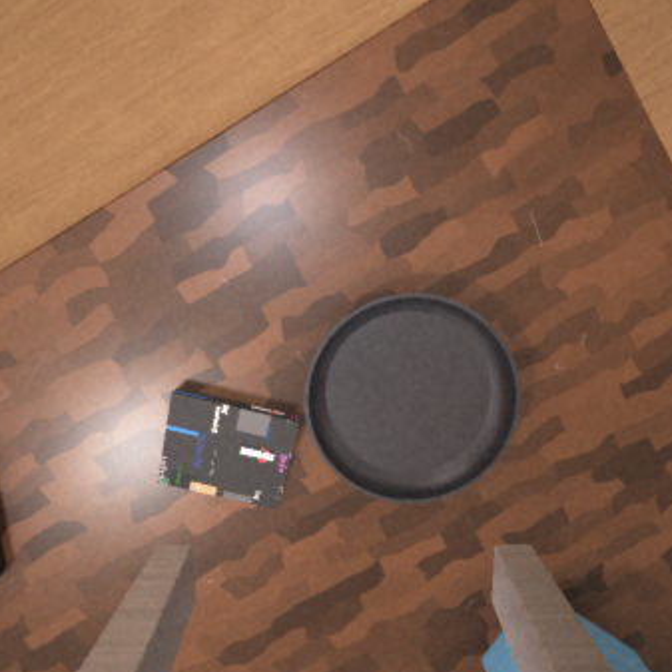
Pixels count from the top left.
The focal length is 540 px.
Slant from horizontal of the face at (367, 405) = 0 degrees
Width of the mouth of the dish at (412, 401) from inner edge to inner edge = 10.8 centimeters
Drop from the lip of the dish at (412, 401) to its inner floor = 1.5 centimeters
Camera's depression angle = 81 degrees
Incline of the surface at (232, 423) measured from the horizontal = 11 degrees
